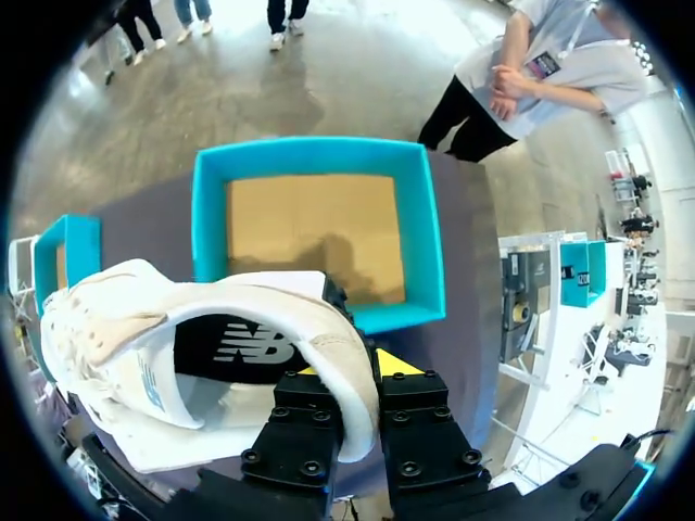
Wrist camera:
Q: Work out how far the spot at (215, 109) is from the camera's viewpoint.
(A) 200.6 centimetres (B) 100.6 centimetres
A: (B)
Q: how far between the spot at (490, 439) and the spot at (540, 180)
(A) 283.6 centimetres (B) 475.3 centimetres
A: (A)
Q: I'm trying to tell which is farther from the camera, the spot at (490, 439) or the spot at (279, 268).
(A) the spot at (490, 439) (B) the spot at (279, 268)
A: (A)
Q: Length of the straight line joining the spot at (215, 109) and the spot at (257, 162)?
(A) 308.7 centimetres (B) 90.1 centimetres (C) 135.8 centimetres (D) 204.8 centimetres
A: (C)
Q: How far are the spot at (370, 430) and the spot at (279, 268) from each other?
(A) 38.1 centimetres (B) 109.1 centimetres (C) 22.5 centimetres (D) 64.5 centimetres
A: (A)
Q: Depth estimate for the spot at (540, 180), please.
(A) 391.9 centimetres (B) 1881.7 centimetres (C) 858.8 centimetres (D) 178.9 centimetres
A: (D)
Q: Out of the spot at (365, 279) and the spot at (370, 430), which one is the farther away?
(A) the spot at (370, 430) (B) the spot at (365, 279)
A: (B)
